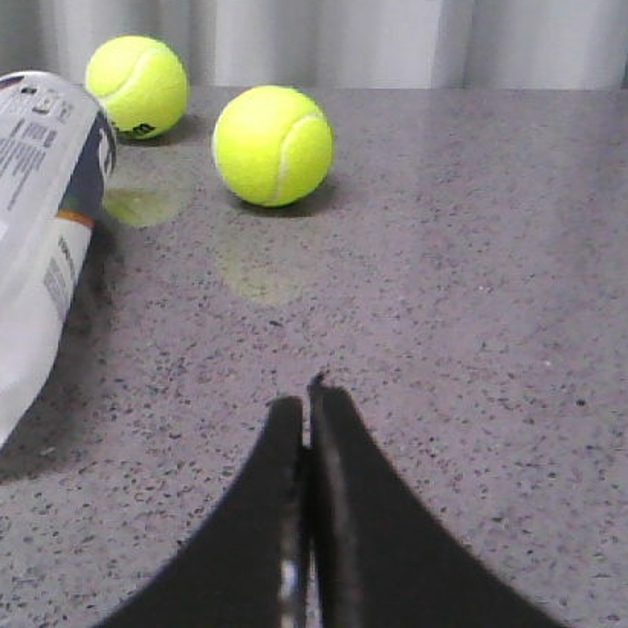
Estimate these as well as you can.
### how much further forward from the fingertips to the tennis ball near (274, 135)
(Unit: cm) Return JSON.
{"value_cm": 29.6}

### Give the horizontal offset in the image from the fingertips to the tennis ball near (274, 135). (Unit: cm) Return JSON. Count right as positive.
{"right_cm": -1.8}

